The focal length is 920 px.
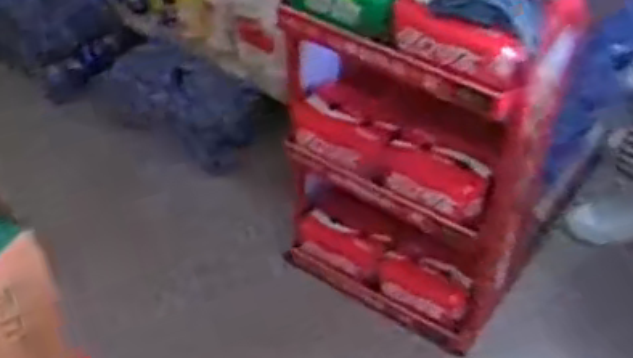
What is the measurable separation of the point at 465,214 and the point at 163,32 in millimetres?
1081

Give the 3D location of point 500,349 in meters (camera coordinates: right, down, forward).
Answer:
(0.449, 0.416, 2.271)

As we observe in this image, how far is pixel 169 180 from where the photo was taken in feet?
7.34

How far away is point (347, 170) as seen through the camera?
175.9 centimetres

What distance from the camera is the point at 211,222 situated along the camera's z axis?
2.21 meters

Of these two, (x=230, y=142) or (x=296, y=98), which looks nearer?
(x=296, y=98)

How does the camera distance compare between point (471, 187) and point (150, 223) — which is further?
point (150, 223)

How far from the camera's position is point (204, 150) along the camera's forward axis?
2.15m

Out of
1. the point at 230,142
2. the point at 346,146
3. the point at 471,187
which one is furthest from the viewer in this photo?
the point at 230,142

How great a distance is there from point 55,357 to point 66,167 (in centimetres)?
126.7

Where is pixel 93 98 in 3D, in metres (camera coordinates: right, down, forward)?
(-0.549, -0.198, 2.262)

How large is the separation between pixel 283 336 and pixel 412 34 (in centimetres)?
98.8

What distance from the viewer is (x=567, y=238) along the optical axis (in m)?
2.13

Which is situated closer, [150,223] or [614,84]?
[614,84]

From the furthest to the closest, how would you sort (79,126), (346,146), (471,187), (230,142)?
(79,126) > (230,142) > (346,146) > (471,187)

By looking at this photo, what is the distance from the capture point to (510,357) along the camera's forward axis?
227.2 cm

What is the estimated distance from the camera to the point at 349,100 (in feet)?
5.76

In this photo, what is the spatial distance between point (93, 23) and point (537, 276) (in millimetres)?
1294

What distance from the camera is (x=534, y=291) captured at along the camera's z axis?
220.7 centimetres

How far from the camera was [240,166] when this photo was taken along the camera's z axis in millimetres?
2101

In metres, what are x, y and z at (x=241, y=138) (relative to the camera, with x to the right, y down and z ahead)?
(-0.168, -0.090, 2.073)

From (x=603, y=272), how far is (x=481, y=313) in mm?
516

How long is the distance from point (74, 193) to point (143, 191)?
0.21m
